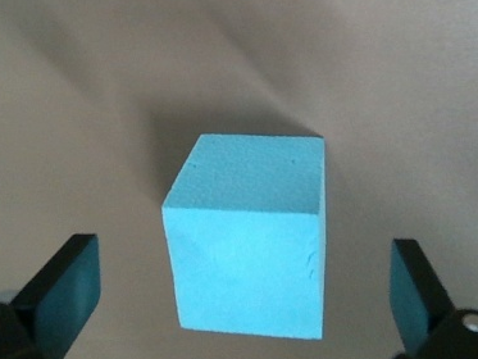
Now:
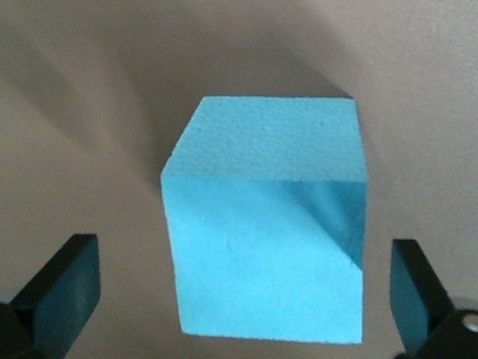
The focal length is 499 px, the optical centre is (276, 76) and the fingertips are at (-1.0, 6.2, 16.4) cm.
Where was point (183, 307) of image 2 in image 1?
[181, 307]
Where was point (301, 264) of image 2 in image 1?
[271, 277]
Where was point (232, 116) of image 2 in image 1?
[222, 153]
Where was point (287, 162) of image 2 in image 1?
[260, 196]
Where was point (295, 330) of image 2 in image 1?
[268, 327]
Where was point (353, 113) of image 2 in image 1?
[320, 151]
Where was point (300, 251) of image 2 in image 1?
[270, 267]
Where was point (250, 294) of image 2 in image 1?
[233, 299]
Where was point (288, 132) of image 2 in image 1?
[265, 169]
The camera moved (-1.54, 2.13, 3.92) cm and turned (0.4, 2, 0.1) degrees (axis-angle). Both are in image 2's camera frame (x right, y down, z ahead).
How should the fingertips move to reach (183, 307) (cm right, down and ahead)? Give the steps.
Same point in image 1: (181, 307)
Lens distortion: small
With the camera's turn undone = (181, 307) rotated by (-0.4, -2, -0.1) degrees = (163, 313)
Disparity in x = 163 - 183 = -20 px
Pixels from centre = 163 - 276 = -113 px
Depth = (focal length × move right - pixels from centre × move ahead) / disparity = (499 × (-1.54) - (-113) × 3.92) / (-20) = (-768.46 - (-442.96)) / (-20) = -325.5 / (-20) = 16.3 cm
Right of the camera = (x - centre x) × depth / focal length = (183 - 276) × 16.3 / 499 = -3.0 cm
Down from the camera = (y - centre y) × depth / focal length = (307 - 76) × 16.3 / 499 = 7.5 cm
Offset = (right, down, depth) - fingertips = (-3.0, 7.5, 16.3) - (-1.0, 6.2, 16.4) = (-2.0, 1.3, -0.1) cm
If I closed now, would that point be between the fingertips? maybe
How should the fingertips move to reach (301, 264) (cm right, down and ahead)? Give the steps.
Same point in image 1: (271, 277)
Lens distortion: small
With the camera's turn undone = (271, 277) rotated by (-0.4, -2, -0.1) degrees = (254, 281)
Disparity in x = 254 - 301 = -47 px
Pixels from centre = 254 - 276 = -22 px
Depth = (focal length × move right - pixels from centre × move ahead) / disparity = (499 × (-1.54) - (-22) × 3.92) / (-47) = (-768.46 - (-86.24)) / (-47) = -682.22 / (-47) = 14.5 cm
Right of the camera = (x - centre x) × depth / focal length = (301 - 276) × 14.5 / 499 = 0.7 cm
Down from the camera = (y - centre y) × depth / focal length = (264 - 76) × 14.5 / 499 = 5.5 cm
Offset = (right, down, depth) - fingertips = (0.7, 5.5, 14.5) - (-1.0, 6.2, 16.4) = (1.7, -0.7, -1.9) cm
If I closed now, would that point be between the fingertips? yes
